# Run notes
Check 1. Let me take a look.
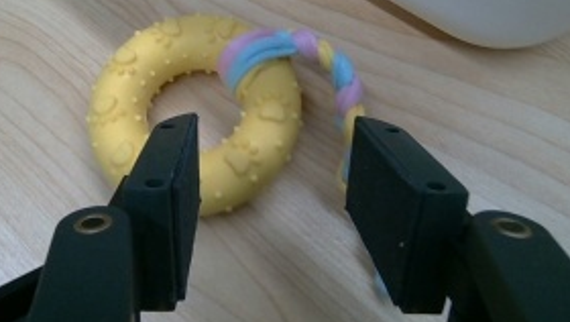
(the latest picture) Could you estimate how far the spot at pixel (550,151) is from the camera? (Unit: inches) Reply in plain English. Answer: About 6.1 inches from the camera.
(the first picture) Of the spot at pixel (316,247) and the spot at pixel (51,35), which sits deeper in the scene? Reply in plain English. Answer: My answer is the spot at pixel (51,35).
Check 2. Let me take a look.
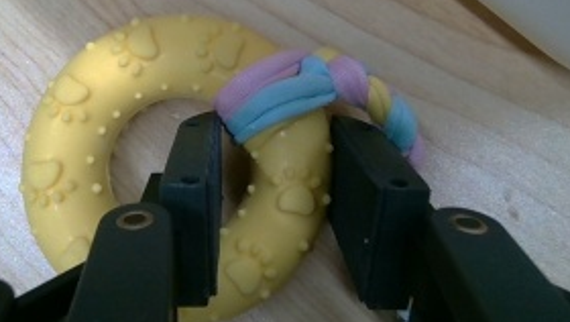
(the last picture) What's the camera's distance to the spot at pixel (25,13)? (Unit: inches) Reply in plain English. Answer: Estimated at 4.3 inches.
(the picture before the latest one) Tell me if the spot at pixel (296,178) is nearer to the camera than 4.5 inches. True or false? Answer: false
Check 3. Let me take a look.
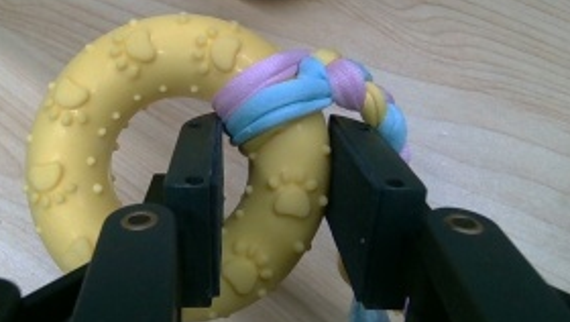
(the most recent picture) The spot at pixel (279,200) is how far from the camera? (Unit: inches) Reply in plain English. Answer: It's roughly 3.7 inches from the lens.
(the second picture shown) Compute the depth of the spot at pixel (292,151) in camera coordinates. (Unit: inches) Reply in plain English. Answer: I'd say 3.4 inches.
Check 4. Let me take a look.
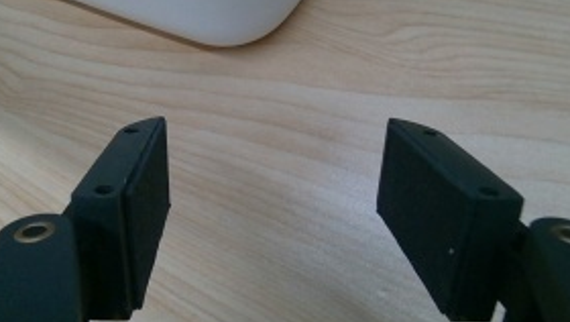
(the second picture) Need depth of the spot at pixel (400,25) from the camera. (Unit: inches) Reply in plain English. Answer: Depth: 4.6 inches.
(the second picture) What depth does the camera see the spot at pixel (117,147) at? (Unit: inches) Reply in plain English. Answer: Maybe 4.2 inches.
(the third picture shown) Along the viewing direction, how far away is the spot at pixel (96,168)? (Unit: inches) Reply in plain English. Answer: Close to 3.7 inches.
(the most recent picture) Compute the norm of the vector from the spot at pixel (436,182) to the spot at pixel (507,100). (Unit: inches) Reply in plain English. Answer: I get 4.3 inches.
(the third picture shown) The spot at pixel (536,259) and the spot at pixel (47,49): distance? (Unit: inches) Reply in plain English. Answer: approx 8.5 inches
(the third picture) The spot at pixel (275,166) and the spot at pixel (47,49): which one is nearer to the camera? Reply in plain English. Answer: The spot at pixel (275,166) is nearer the lens.
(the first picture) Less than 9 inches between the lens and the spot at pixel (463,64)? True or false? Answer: true
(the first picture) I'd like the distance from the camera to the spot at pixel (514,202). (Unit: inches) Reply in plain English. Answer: About 5.8 inches from the camera.
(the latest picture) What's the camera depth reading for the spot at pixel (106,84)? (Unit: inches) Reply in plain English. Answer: It's about 7.8 inches away.
